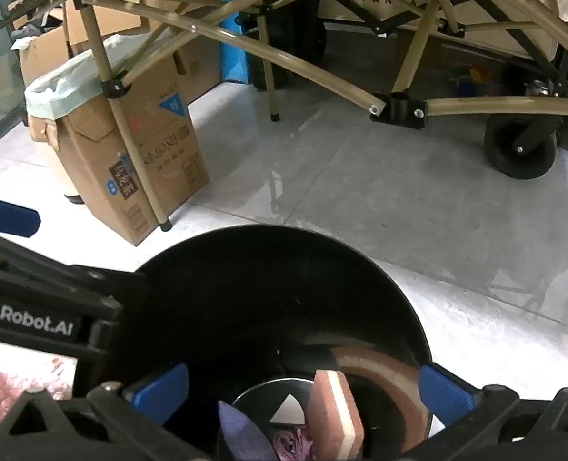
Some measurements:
1. Point to the black bin, then give the depth in millimetres.
(266,271), 281 millimetres
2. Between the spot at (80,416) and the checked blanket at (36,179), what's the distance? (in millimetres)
I'd need a view that shows the checked blanket, and this one doesn't.
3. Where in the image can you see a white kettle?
No white kettle in view, so I can't say.
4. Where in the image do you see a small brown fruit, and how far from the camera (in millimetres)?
No small brown fruit in view, so I can't say.
5. How far away does the spot at (390,10) sit from the point where this was shot? (in millimetres)
It's 655 millimetres away.
6. Give a pixel on the pink-and-cream sponge, and its distance along the optical axis in millimetres.
(336,416), 307 millimetres
